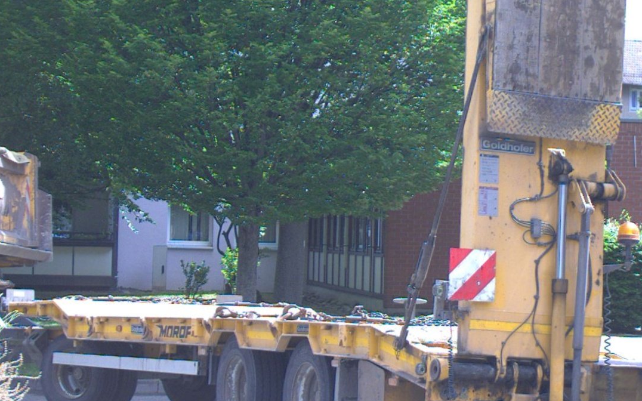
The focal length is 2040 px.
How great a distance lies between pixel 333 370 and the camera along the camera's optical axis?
513 inches

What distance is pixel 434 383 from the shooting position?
11362 mm

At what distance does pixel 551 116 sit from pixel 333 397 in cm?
296

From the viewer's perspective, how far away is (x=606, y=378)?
11.4 metres

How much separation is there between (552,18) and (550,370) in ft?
6.32

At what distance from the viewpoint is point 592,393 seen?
1125 centimetres

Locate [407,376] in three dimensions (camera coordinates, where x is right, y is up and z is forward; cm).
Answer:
(50, -100, 1176)

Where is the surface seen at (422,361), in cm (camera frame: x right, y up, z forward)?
(57, -90, 1150)

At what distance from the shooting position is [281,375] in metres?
14.0

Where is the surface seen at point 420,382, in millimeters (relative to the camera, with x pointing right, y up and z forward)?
(552, -1009, 11400)

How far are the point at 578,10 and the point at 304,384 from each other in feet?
12.6

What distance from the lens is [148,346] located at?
1651 cm

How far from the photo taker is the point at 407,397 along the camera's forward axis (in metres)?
11.7

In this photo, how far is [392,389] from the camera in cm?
1187

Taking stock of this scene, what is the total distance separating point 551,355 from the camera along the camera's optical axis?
11244mm
